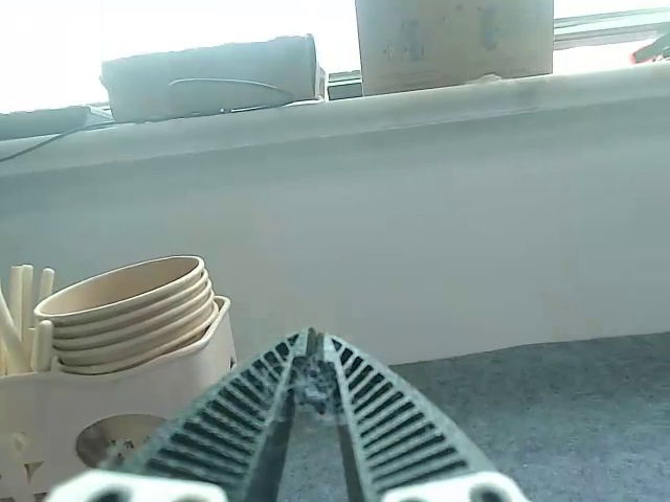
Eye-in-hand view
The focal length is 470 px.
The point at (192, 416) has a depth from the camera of 9 cm.
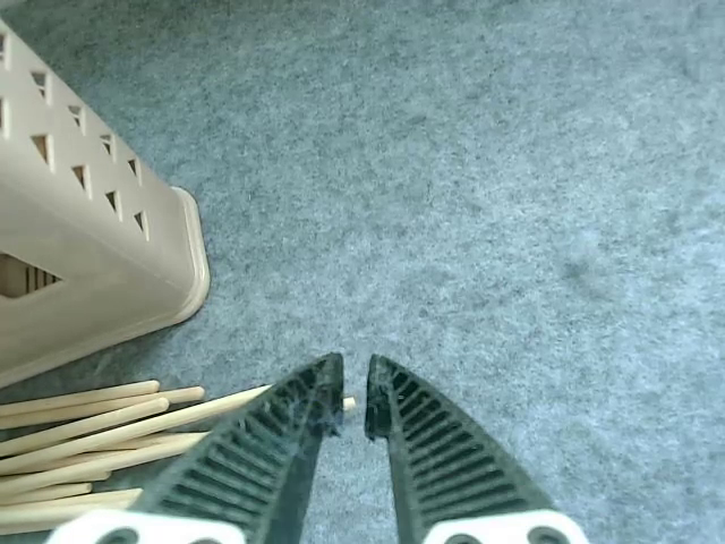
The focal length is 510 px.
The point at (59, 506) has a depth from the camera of 20 cm.
